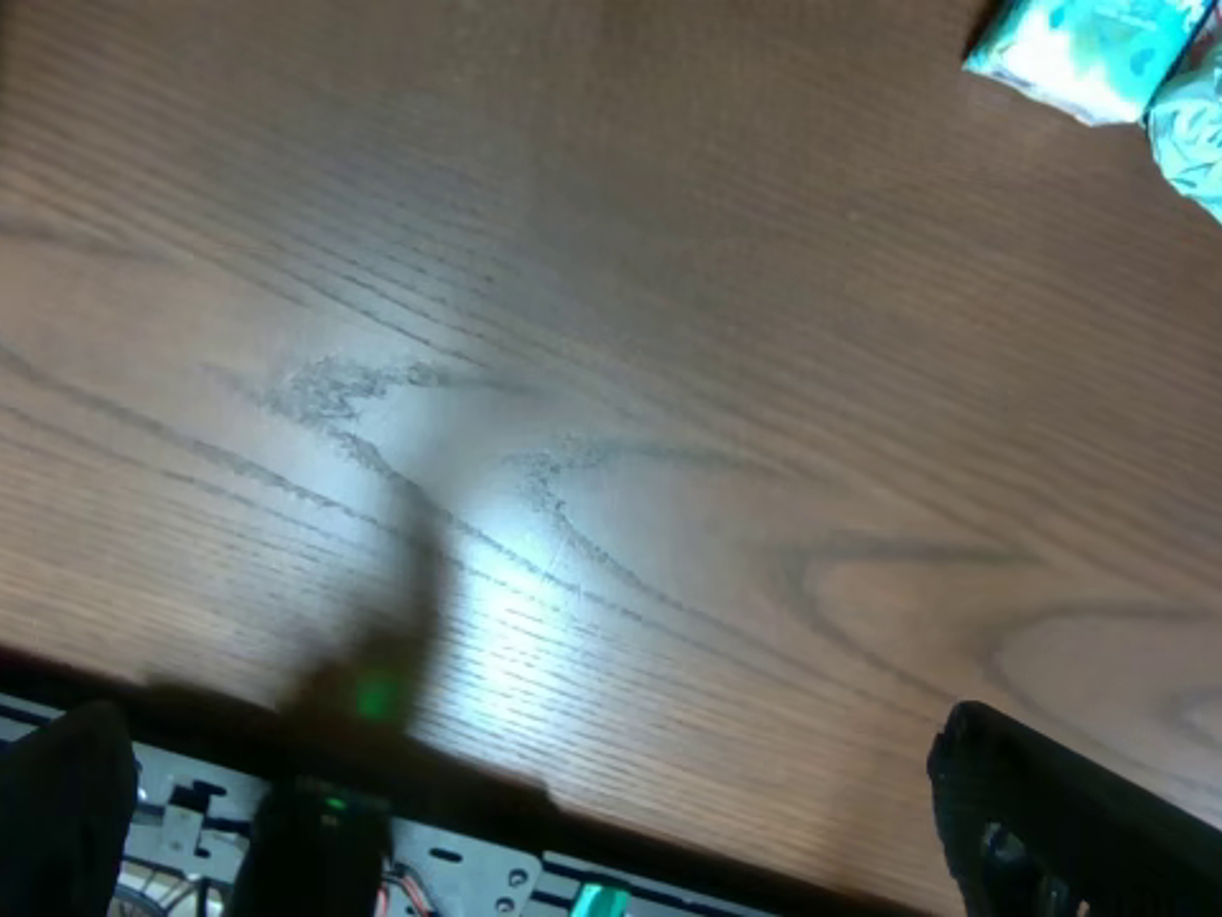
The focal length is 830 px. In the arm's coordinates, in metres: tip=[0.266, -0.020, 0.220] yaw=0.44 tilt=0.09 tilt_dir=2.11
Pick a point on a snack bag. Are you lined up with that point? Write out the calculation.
Snack bag: pixel (1088, 52)
Where the gripper would land: (530, 328)
Gap right in the image ≈ 0.166 m
Gap up in the image ≈ 0.093 m
Image right, in the arm's axes = (cos(yaw), sin(yaw)) = (cos(0.44), sin(0.44)) = (0.905, 0.426)
Image up, in the arm's axes = (-sin(yaw), cos(yaw)) = (-0.426, 0.905)
Move = gap right × image right + gap up × image up = 0.166 × (0.905, 0.426) + 0.093 × (-0.426, 0.905) = (0.111, 0.155) m
New position = tip + move = (0.266, -0.020) + (0.111, 0.155) = (0.377, 0.135) m
Distance to move = √(0.111² + 0.155²) = 0.191 m
Lined up (within 0.02 m)? 0.191 ≥ 0.02, so no
